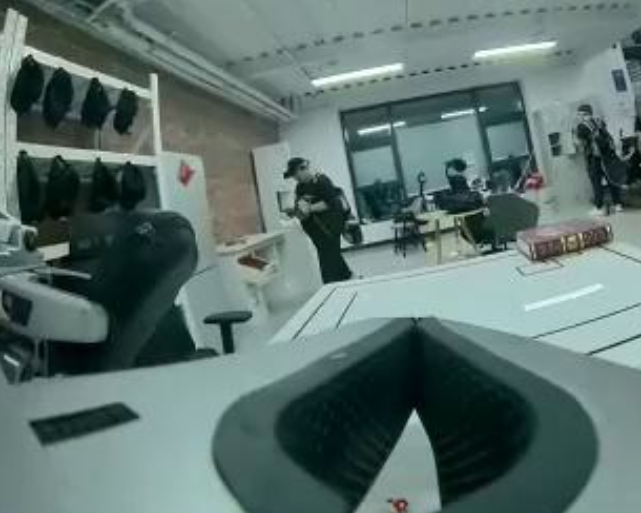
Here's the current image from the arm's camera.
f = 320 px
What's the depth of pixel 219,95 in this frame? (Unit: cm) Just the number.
378.9
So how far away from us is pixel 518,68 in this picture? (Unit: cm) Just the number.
322.8
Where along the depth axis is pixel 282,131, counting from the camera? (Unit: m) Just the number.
4.490
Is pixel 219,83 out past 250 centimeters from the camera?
yes
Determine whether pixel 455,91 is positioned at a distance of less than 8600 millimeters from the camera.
yes
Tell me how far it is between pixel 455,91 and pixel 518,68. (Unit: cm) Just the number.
102.7
